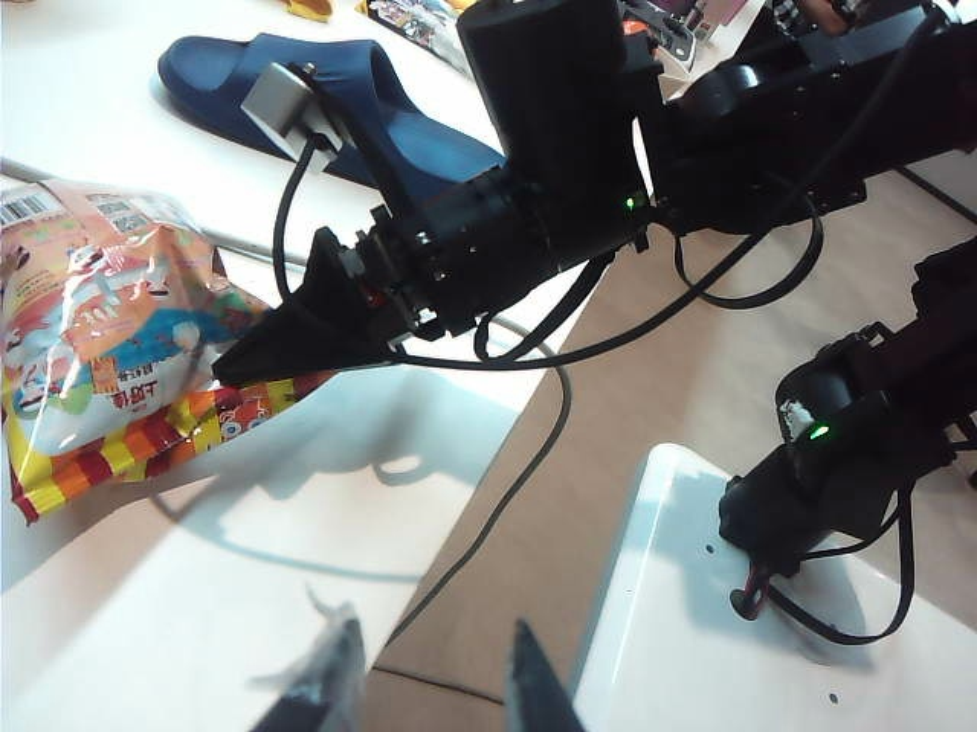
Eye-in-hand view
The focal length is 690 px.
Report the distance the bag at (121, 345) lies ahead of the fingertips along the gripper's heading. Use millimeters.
164

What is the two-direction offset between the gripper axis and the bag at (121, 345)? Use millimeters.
left: 133; down: 38

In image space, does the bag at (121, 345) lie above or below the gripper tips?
above

